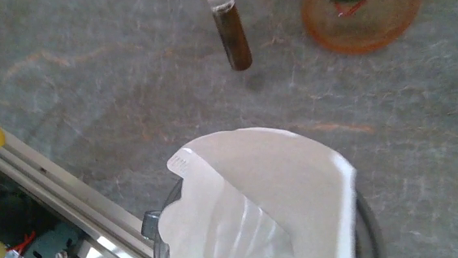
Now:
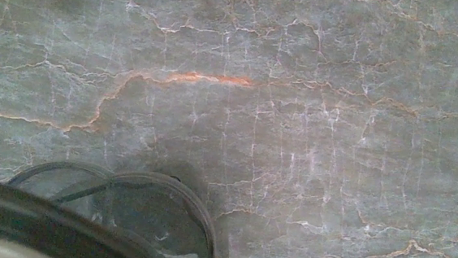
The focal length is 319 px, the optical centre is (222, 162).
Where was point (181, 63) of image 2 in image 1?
[323, 117]
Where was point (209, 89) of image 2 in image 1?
[342, 134]
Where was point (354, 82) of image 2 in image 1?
[457, 127]
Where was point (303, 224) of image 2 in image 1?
[415, 233]
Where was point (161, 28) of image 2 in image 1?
[310, 96]
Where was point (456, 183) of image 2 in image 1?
out of view
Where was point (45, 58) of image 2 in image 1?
[240, 116]
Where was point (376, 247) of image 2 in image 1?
out of view
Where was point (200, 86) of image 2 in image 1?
[335, 132]
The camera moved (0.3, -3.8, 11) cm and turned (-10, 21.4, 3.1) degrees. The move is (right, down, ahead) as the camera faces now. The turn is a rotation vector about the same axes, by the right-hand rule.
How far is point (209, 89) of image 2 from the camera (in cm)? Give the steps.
In image 1: (342, 134)
Lens distortion: small
Corrected for the turn = (342, 134) rotated by (10, -21.4, -3.1) degrees = (216, 76)
Shift in y = 76 - 89 = -13 px
Pixels from centre = 76 - 162 = -86 px
Depth = (focal length * move down - pixels from centre * move ahead) / shift = (319 * (-3.8) - (-86) * 11) / (-13) = (-1212.2 - (-946)) / (-13) = -266.2 / (-13) = 20.5 cm
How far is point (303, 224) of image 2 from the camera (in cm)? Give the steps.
In image 1: (415, 233)
Lens distortion: small
Corrected for the turn = (415, 233) rotated by (10, -21.4, -3.1) degrees = (276, 164)
Shift in y = 164 - 224 = -60 px
Pixels from centre = 164 - 162 = 2 px
Depth = (focal length * move down - pixels from centre * move ahead) / shift = (319 * (-3.8) - 2 * 11) / (-60) = (-1212.2 - 22) / (-60) = -1234.2 / (-60) = 20.6 cm
